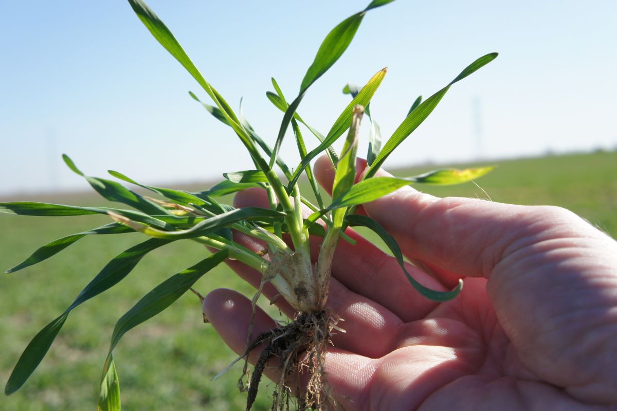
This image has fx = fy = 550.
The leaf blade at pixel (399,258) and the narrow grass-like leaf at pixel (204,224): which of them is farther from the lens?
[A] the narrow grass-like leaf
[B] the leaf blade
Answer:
[B] the leaf blade
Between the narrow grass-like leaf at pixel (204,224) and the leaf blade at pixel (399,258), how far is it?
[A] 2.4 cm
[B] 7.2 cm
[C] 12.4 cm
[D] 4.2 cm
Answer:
[B] 7.2 cm
